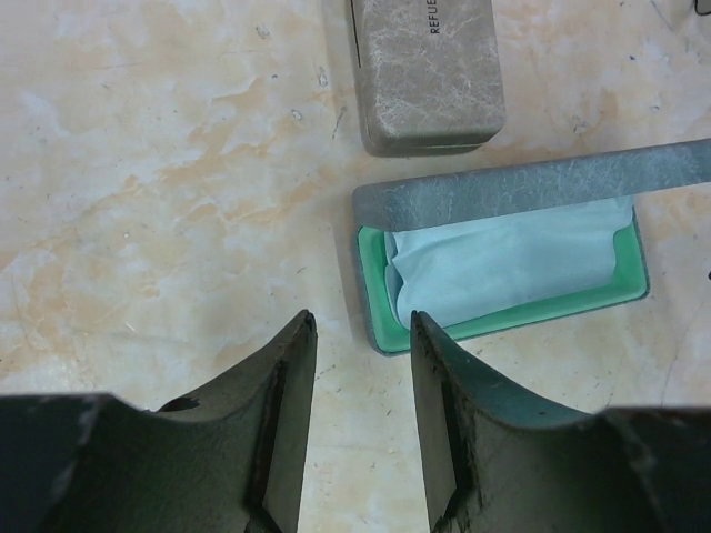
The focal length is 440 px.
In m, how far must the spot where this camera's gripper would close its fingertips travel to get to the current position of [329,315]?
0.073

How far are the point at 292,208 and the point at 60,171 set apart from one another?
0.108 m

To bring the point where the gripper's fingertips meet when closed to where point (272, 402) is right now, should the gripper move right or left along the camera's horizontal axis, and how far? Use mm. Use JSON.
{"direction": "left", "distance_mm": 17}

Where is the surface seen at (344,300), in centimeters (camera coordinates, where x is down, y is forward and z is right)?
(1.7, 22.2, -0.8)

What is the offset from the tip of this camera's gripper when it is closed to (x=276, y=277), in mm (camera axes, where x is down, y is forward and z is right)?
(-14, 67, -43)

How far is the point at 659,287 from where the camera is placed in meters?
0.260

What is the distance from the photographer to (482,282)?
23.3 centimetres

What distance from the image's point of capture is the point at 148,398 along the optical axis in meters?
0.200

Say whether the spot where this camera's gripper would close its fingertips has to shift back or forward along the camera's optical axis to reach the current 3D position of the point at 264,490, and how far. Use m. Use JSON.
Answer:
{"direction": "back", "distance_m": 0.075}

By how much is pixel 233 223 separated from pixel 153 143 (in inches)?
2.13

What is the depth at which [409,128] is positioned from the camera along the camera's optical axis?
0.654 ft

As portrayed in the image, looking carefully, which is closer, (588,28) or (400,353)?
(400,353)

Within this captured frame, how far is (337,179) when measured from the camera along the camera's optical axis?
0.226 m

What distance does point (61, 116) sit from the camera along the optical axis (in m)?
0.202

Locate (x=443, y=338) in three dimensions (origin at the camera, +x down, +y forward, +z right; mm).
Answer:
(19, 119, 23)

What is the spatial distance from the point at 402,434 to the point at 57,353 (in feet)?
0.551

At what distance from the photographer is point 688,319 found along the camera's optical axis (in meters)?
0.262

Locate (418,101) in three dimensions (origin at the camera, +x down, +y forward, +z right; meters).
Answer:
(-0.077, 0.201, 0.026)

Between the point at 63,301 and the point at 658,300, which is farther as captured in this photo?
the point at 658,300

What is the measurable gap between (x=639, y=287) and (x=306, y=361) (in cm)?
20.6

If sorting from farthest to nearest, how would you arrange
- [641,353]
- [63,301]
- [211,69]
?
[641,353] → [211,69] → [63,301]

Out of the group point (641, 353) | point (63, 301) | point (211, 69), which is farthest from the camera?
point (641, 353)

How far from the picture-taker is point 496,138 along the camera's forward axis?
24.6 centimetres

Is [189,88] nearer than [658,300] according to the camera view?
Yes

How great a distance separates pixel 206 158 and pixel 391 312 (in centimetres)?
11.9

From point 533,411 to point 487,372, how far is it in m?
0.025

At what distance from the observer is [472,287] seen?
0.760 feet
